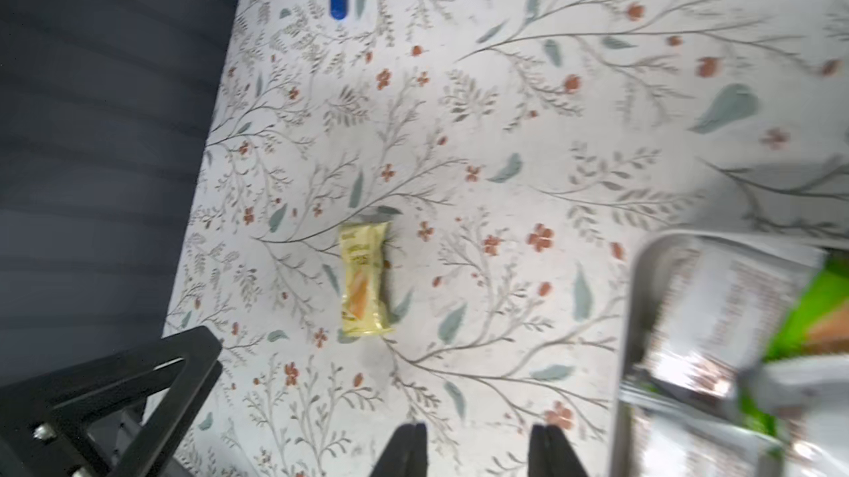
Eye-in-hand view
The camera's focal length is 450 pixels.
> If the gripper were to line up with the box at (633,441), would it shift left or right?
Right
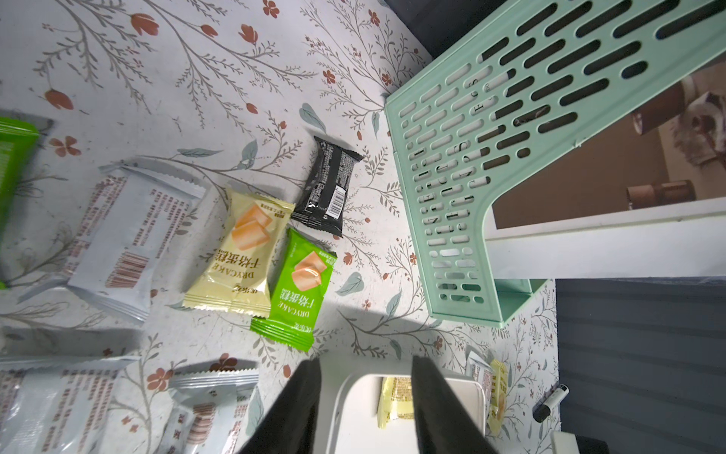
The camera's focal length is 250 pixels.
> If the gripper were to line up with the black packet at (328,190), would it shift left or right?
Left
